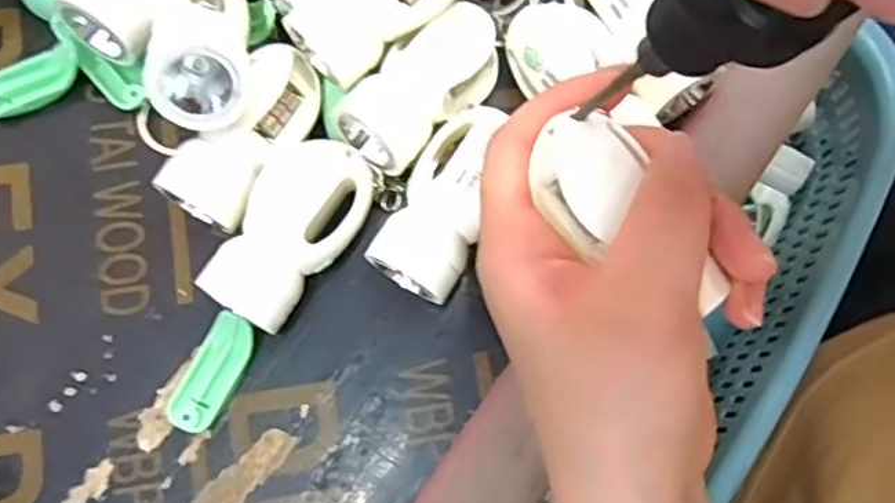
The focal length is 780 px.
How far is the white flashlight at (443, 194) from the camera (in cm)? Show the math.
Endpoints: (501, 112), (400, 288)
Real size ≈ 6.8 cm
Apparent size = sqrt((501 - 400)^2 + (288 - 112)^2) = 203 px
Depth = focal length * real size / apparent size = 780 * 6.8 / 203 = 26.1 cm
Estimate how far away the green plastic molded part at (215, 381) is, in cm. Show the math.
Endpoints: (246, 319), (179, 431)
Real size ≈ 4.3 cm
Apparent size = sqrt((246 - 179)^2 + (431 - 319)^2) = 131 px
Depth = focal length * real size / apparent size = 780 * 4.3 / 131 = 25.6 cm
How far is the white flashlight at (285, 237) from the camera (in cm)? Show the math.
Endpoints: (345, 145), (242, 318)
Real size ≈ 6.8 cm
Apparent size = sqrt((345 - 242)^2 + (318 - 145)^2) = 201 px
Depth = focal length * real size / apparent size = 780 * 6.8 / 201 = 26.4 cm
